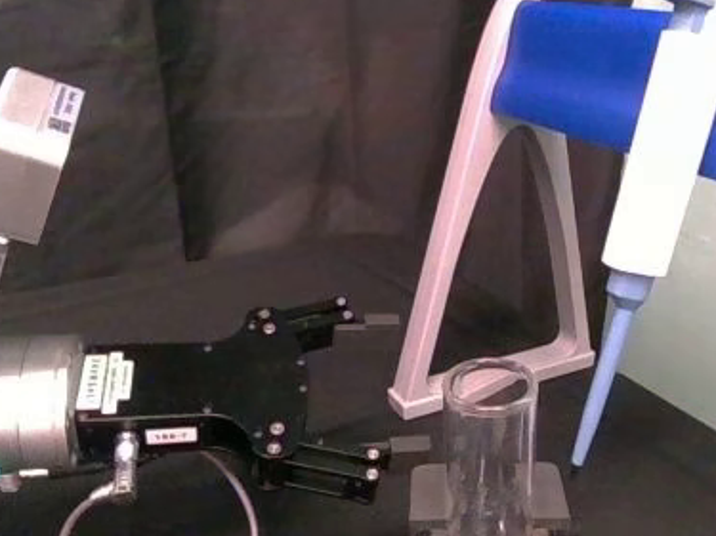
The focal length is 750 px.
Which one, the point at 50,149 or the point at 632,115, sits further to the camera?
the point at 632,115

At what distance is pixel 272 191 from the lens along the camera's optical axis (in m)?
0.803

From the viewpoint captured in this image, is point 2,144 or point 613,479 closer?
point 2,144

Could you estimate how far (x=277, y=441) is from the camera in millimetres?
322

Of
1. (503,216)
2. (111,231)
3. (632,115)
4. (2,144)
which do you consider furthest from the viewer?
(503,216)

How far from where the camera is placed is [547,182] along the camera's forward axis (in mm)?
500

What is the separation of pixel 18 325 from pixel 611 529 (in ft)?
1.683

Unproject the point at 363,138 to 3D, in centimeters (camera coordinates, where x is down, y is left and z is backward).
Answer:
(-14.1, -0.7, -81.8)

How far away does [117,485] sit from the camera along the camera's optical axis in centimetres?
30.7

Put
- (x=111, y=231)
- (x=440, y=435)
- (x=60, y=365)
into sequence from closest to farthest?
1. (x=60, y=365)
2. (x=440, y=435)
3. (x=111, y=231)

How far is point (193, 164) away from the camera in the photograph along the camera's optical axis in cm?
74.9

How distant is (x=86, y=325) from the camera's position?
0.663 meters

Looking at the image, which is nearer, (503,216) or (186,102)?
(186,102)

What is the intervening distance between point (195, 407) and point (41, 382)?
6.1cm

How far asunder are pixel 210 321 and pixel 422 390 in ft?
0.747

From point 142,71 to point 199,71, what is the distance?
53mm

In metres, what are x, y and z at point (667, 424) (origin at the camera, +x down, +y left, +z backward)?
(0.105, -0.207, -0.488)

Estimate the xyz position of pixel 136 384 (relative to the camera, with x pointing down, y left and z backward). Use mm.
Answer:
(50, 94, -332)

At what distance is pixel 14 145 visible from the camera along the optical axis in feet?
0.755

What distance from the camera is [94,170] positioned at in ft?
2.316

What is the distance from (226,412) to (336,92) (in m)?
0.518

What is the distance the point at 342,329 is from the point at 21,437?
15.0 centimetres

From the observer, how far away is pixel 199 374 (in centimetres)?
34.2
